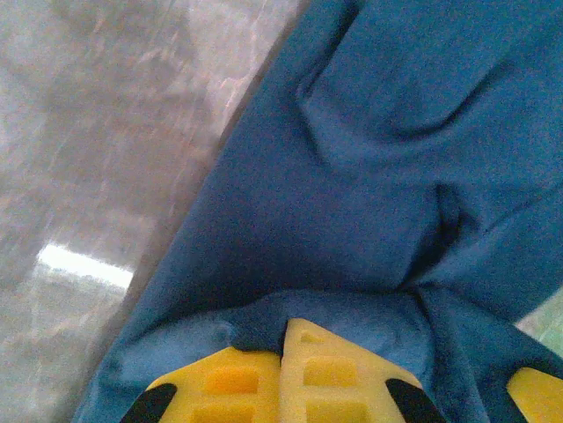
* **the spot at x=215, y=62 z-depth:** 11 centimetres
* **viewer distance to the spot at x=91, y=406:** 13 centimetres
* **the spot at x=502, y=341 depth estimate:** 17 centimetres
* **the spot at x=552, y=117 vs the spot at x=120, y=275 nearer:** the spot at x=120, y=275
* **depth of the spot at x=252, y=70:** 11 centimetres
